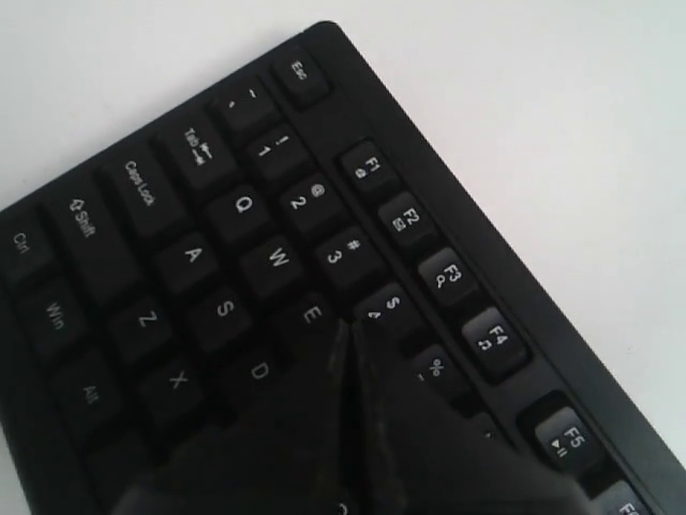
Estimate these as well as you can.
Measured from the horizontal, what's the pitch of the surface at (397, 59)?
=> About 0 deg.
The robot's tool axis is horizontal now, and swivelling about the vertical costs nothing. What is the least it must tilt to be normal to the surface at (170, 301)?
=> About 86 deg.
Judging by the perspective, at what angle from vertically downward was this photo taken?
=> About 14 deg.
